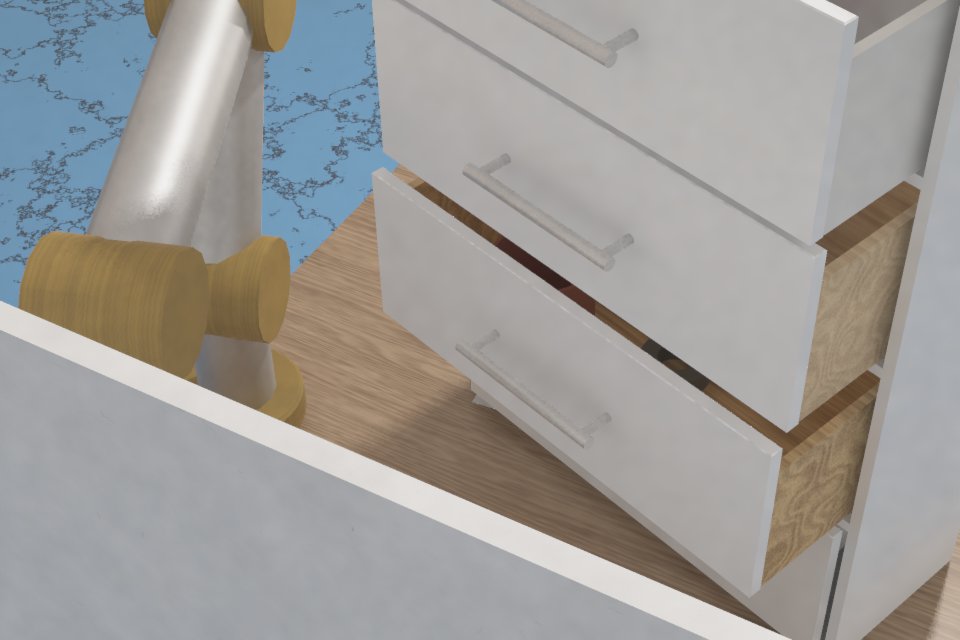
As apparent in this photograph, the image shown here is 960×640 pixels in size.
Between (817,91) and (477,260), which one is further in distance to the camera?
(477,260)

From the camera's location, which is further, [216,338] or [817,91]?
[216,338]

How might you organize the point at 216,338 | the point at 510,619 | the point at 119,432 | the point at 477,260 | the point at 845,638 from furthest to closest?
the point at 216,338 > the point at 845,638 > the point at 477,260 > the point at 119,432 > the point at 510,619

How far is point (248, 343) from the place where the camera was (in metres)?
1.494

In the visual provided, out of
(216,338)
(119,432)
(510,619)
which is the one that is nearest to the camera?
(510,619)

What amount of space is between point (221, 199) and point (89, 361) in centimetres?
47.5

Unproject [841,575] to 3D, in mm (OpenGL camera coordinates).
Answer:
(289, -205, -1289)

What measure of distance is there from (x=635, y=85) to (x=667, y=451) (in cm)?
29.9

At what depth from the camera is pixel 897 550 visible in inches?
52.36

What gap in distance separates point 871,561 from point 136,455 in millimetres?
620

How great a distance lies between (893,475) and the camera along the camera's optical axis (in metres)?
1.231

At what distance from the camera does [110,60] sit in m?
3.531

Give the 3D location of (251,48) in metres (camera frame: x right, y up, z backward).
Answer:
(-0.197, 0.234, -1.388)

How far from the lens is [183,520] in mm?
1014

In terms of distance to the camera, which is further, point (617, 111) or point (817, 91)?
point (617, 111)

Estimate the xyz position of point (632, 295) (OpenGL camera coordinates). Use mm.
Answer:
(109, 17, -1149)

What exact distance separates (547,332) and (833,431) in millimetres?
230

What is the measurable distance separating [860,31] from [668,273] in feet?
0.683

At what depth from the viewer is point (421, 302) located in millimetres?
1371

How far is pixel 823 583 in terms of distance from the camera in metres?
1.293

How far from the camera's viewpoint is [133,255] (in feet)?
3.721

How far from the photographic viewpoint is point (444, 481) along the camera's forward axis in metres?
1.528

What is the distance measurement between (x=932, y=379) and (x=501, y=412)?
0.501m
